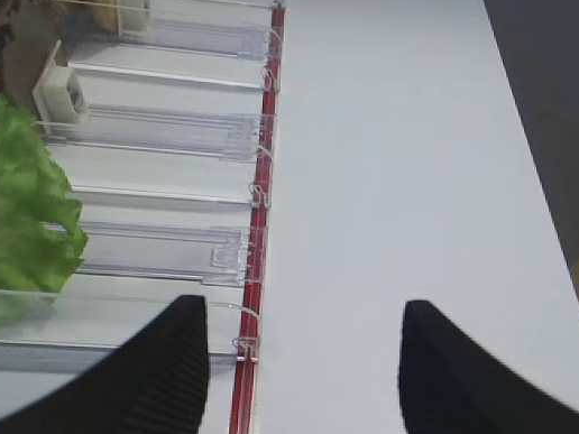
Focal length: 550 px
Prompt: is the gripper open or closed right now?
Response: open, fingers apart

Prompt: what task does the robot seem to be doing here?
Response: It looks like it's handling food items, maybe for assembling a sandwich or burger.

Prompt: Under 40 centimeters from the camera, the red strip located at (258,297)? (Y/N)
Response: Y.

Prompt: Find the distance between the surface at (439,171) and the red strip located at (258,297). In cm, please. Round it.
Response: 17

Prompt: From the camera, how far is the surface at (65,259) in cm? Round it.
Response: 28

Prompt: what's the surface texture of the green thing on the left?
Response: wrinkled and leafy

